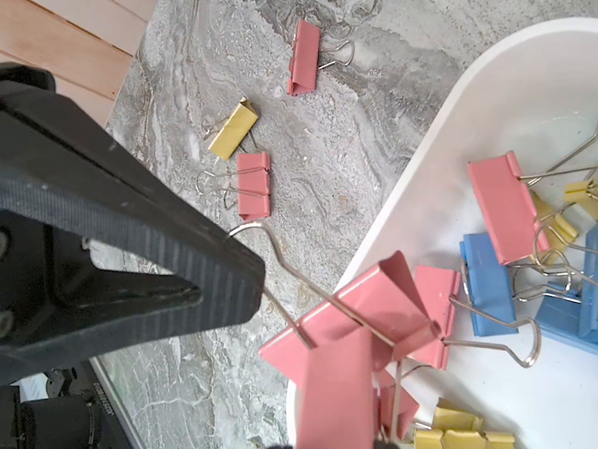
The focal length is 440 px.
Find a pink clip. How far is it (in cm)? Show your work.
Position in the image: (504, 197)
Edge pixels: (490, 159), (525, 257)
Size in pixels = √((525 − 490)² + (257 − 159)²) = 104 px
True size ≈ 5.0 cm
Distance from the camera = focal length × true size ÷ size in pixels = 440 × 5.0 ÷ 104 = 21.2 cm
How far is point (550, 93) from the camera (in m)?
0.23
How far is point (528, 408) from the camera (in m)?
0.23
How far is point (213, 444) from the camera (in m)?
0.36
